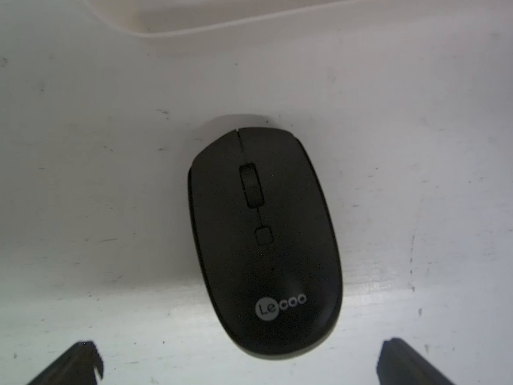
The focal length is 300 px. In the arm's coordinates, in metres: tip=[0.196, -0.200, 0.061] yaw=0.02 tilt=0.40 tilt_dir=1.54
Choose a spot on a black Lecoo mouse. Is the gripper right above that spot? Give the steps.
Black Lecoo mouse: pixel (264, 241)
Spot straight below the gripper: (240, 309)
Error right in the picture ≈ 0.011 m
Error up in the picture ≈ 0.027 m
Picture right, in the arm's axes = (cos(yaw), sin(yaw)) = (cos(0.02), sin(0.02)) = (1.000, 0.020)
Picture up, in the arm's axes = (-sin(yaw), cos(yaw)) = (-0.020, 1.000)
Move = error right · picture right + error up · picture up = 0.011 · (1.000, 0.020) + 0.027 · (-0.020, 1.000) = (0.010, 0.027) m
New position = tip + move = (0.196, -0.200) + (0.010, 0.027) = (0.206, -0.173) m
Length of the move = √(0.010² + 0.027²) = 0.029 m
Lined up (within 0.02 m)? 0.029 ≥ 0.02, so no
